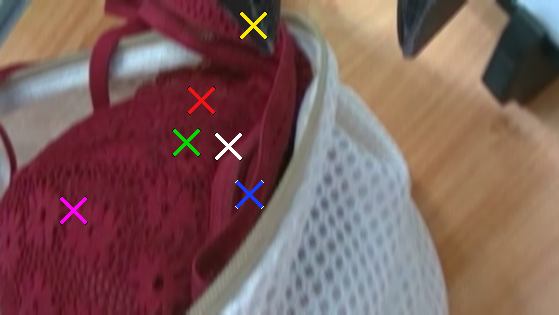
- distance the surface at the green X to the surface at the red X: 1.7 centimeters
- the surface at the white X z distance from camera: 20.9 centimeters
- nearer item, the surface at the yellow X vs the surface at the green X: the surface at the yellow X
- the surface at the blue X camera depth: 18.1 centimeters
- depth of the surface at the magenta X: 20.8 centimeters
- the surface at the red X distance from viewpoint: 22.3 centimeters
